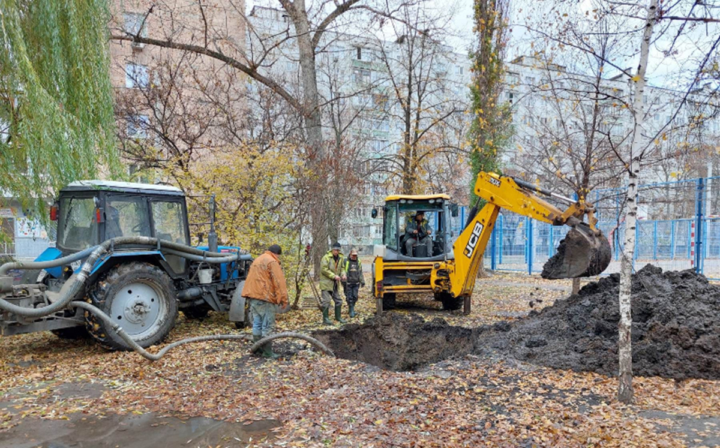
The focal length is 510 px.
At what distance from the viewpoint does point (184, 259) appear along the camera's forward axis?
8.49 metres

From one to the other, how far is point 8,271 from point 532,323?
25.8 ft

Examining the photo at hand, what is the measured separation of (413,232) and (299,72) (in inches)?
727

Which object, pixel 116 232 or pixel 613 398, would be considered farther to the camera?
pixel 116 232

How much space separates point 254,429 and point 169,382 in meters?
1.86

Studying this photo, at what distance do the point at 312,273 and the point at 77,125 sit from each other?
941cm

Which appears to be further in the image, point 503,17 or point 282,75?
point 282,75

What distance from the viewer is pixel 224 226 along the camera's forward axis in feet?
36.5

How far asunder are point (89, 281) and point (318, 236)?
5306mm

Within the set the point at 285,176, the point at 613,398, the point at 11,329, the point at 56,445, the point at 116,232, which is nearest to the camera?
the point at 56,445

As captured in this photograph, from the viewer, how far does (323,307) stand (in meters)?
9.66

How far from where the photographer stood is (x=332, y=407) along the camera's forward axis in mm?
5102

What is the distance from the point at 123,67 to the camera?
17578mm

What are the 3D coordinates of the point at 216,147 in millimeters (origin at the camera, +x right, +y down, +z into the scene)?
(-4515, -2394, 16016)

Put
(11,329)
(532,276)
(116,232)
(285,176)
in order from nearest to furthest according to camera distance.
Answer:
(11,329) < (116,232) < (285,176) < (532,276)

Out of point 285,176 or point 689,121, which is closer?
point 689,121

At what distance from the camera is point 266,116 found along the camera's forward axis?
18672mm

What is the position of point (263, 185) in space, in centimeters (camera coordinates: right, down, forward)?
(-211, -86, 1118)

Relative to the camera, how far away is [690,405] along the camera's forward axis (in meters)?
4.97

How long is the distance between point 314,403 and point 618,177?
761cm

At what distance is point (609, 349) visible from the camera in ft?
20.7

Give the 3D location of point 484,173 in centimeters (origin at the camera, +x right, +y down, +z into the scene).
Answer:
(224, -91, 919)

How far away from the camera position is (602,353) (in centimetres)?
627
